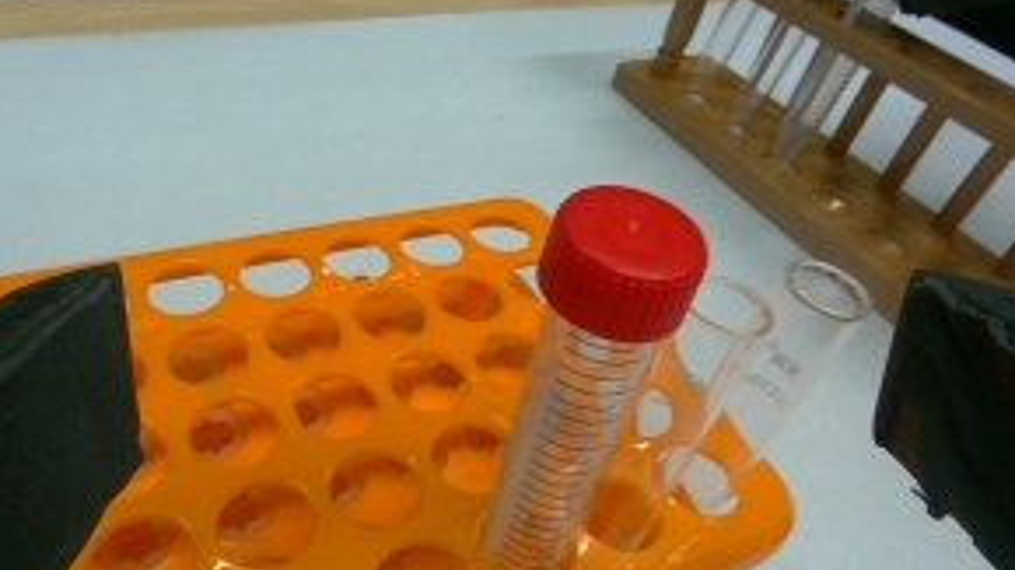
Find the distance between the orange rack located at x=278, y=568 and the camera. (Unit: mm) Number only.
136
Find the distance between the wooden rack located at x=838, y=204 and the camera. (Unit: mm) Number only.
334
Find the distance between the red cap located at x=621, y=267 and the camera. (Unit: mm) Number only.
91
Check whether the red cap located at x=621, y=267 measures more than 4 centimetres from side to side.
nope
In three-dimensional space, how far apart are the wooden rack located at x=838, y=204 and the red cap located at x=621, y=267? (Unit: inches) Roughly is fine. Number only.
11
